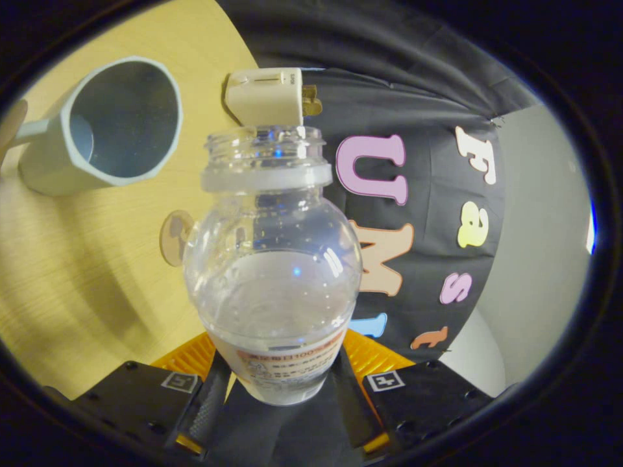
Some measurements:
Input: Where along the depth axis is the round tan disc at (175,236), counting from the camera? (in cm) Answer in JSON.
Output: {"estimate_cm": 24.7}
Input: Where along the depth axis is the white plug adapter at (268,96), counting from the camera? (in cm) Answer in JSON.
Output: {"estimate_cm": 31.6}
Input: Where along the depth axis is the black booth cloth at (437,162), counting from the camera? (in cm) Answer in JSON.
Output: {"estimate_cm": 79.5}
